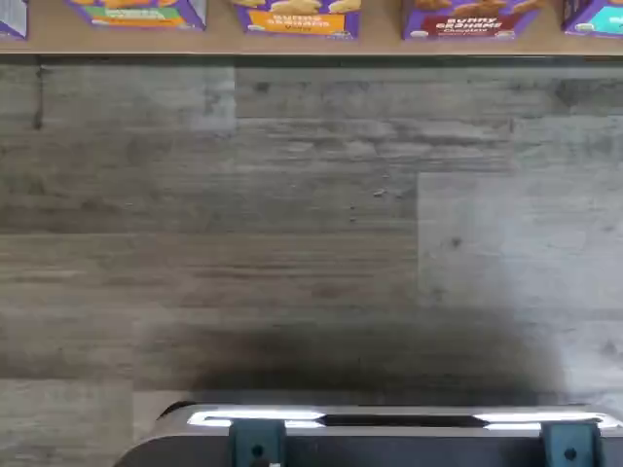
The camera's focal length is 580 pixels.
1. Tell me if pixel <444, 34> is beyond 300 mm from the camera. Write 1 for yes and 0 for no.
1
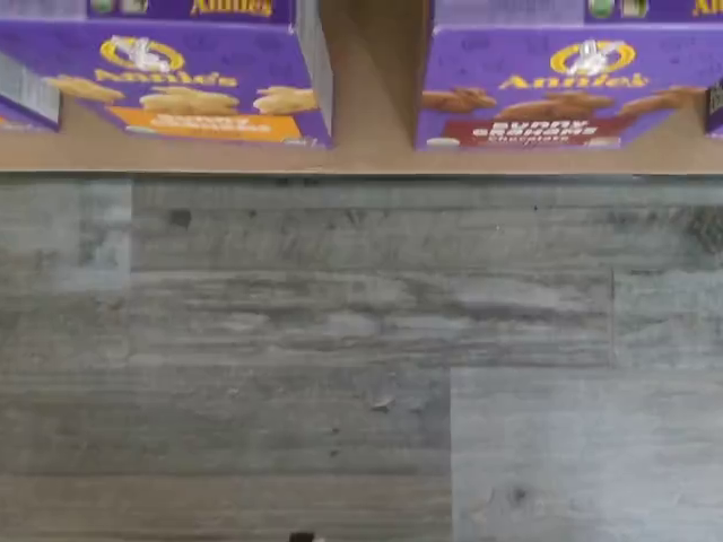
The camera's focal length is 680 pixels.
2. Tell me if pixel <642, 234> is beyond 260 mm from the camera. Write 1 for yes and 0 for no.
1
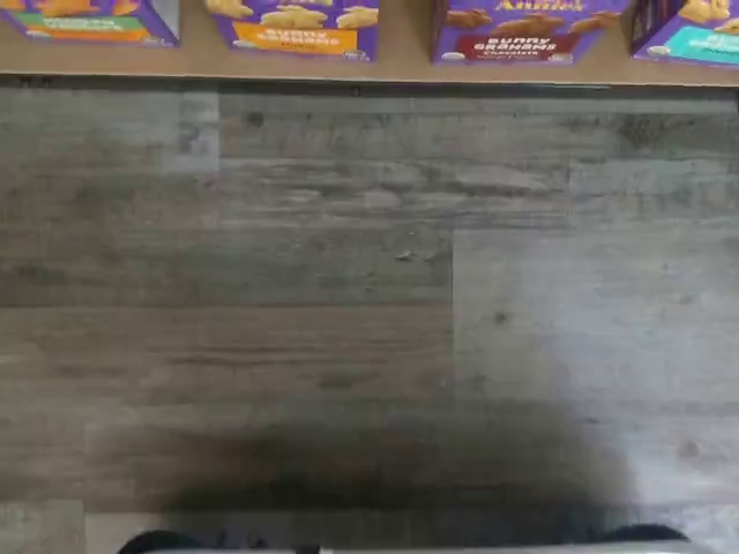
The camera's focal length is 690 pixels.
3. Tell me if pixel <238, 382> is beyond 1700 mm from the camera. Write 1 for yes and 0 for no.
0
